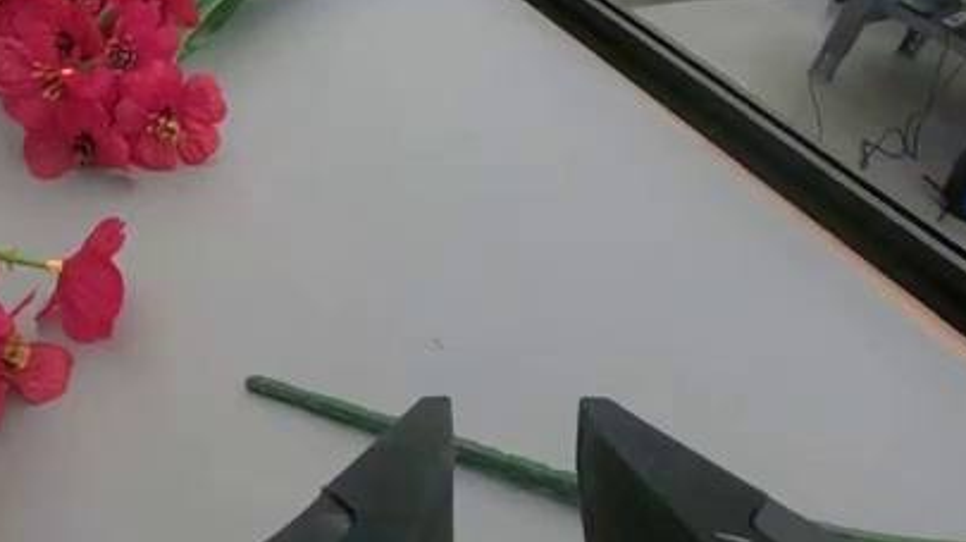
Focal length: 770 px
<question>For a 0.86 in opening, is the red flower at 170,111 narrow enough? Answer yes or no.</question>
<answer>No.</answer>
<question>Give me the depth of the red flower at 170,111. A rough figure will do.</question>
<answer>About 10 in.</answer>
